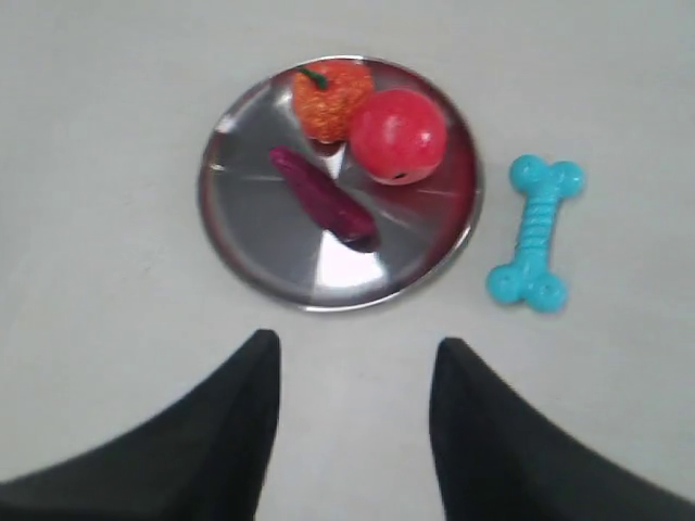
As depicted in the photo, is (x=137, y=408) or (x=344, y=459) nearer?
(x=344, y=459)

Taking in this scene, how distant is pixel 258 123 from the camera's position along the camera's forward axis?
21.18 inches

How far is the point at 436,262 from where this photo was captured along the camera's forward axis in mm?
453

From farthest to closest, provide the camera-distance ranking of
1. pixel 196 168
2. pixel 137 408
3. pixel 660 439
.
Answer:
pixel 196 168 → pixel 137 408 → pixel 660 439

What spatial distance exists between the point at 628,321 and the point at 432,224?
0.560 ft

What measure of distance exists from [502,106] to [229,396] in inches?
18.86

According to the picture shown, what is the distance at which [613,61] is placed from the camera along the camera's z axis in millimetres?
507

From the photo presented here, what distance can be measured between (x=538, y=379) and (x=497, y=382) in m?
0.351

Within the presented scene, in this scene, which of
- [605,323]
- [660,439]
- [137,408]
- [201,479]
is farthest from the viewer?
[137,408]

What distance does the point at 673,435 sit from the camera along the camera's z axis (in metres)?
0.388

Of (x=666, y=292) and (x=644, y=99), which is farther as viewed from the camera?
(x=644, y=99)

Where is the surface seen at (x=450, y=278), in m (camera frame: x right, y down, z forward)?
(0.088, 0.034, 0.456)

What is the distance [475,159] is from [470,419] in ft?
1.348

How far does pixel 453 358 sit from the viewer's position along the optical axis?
0.104 metres

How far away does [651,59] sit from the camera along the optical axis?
1.647 feet

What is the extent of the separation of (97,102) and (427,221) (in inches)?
15.24

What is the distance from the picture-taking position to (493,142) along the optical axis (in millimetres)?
497

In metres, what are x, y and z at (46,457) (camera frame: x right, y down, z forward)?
(-0.255, 0.186, 0.459)

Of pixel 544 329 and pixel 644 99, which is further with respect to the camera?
pixel 644 99

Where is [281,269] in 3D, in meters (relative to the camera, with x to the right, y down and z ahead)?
(-0.058, 0.028, 0.479)

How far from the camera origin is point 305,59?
567 millimetres

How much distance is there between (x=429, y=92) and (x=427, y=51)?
0.196ft

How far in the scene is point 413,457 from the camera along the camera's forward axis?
1.343ft
